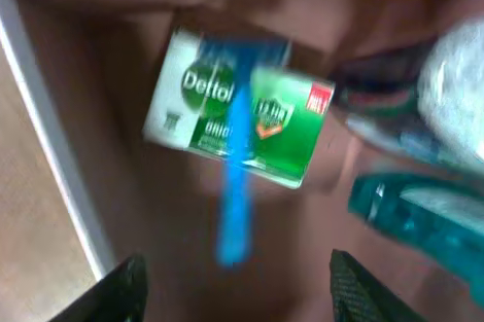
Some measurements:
In the picture, is the green soap pack at [263, 120] further left or further right than the teal bottle at [460, 227]?
Answer: left
In screen terms, is the teal bottle at [460, 227] up or down from the green soap pack at [263, 120]?
Answer: down
